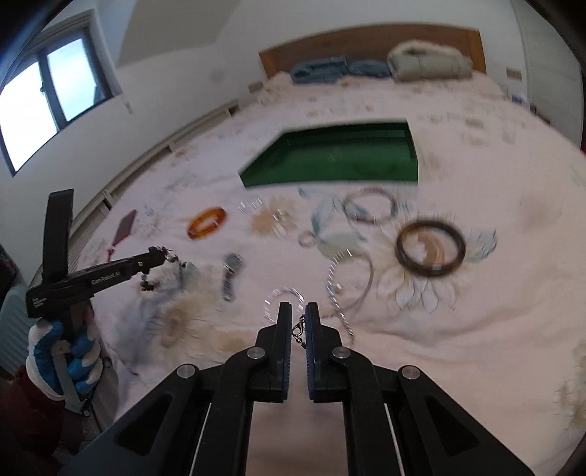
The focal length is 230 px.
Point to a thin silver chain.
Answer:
[299,331]

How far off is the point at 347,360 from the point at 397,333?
109mm

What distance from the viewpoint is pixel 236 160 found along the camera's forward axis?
57.2 cm

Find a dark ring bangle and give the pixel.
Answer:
(431,252)

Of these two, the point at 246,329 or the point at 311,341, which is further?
the point at 246,329

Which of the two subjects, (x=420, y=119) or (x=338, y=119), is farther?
(x=338, y=119)

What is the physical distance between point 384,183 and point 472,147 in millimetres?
241

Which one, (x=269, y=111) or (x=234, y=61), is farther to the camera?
(x=234, y=61)

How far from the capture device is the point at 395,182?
0.293 m

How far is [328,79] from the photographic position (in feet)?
3.876

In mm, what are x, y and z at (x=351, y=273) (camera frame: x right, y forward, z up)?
(51, 211, -23)

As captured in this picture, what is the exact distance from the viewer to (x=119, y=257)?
17.14 inches

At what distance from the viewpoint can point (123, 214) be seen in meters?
0.642

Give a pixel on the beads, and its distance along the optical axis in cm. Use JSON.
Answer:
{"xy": [146, 283], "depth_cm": 27.7}

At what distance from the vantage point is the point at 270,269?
9.73 inches

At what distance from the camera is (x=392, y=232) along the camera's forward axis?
0.232m

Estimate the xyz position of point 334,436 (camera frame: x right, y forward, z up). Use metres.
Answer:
(0.026, 0.117, -0.131)

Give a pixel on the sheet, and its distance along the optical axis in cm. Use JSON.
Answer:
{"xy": [342, 289], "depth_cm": 20.3}

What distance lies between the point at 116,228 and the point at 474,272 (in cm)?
89.0

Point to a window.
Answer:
[48, 95]

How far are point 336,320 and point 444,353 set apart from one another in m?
0.096

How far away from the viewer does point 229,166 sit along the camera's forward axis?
55.8 cm
